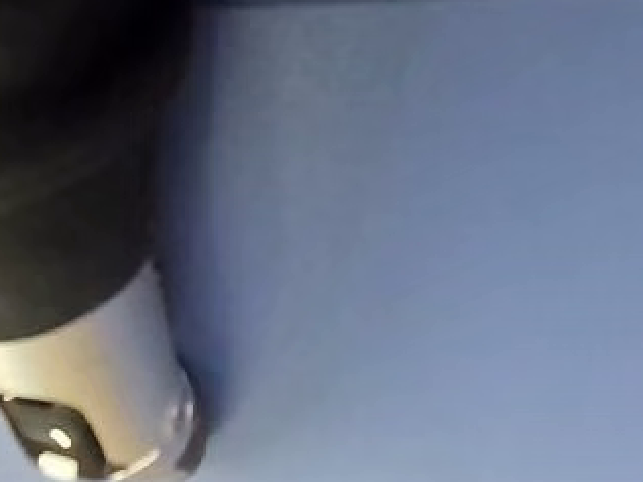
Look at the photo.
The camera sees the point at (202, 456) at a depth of 3.7 in.
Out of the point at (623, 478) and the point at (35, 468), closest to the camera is the point at (623, 478).
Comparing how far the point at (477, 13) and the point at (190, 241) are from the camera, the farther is the point at (190, 241).
